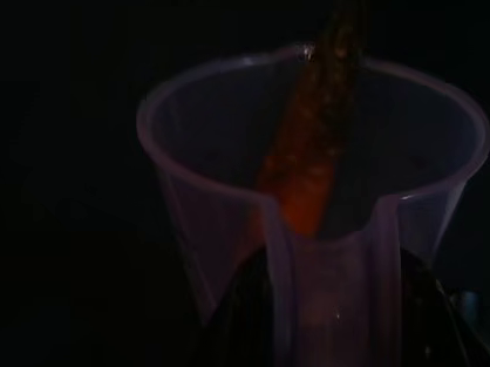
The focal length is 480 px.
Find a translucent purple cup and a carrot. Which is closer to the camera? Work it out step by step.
Translucent purple cup: at (335, 318), depth ≈ 8.6 cm
Carrot: at (314, 142), depth ≈ 15.6 cm
Compare the depths: 8.6 < 15.6
Answer: translucent purple cup
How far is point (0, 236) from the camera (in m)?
0.46
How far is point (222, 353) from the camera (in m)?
0.07
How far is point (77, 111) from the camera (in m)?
0.48
